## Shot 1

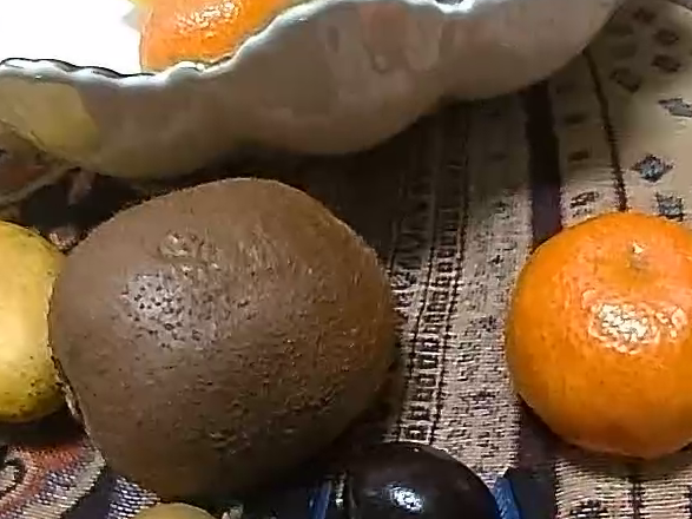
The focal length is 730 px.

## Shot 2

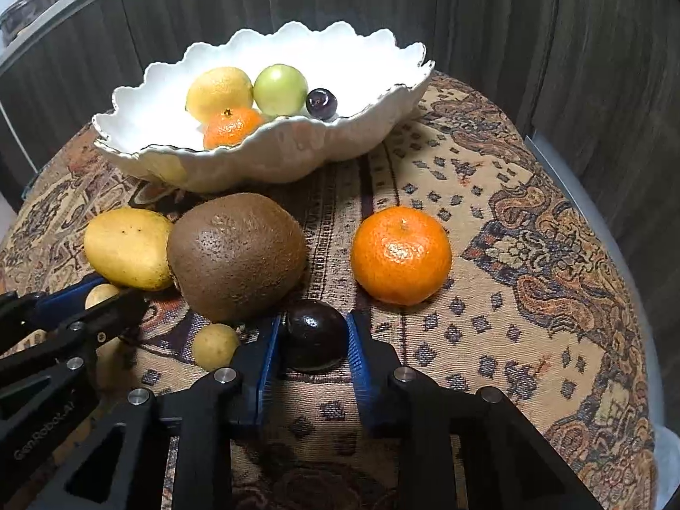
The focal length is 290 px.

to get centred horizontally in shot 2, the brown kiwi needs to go right.
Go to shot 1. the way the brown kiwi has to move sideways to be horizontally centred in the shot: right.
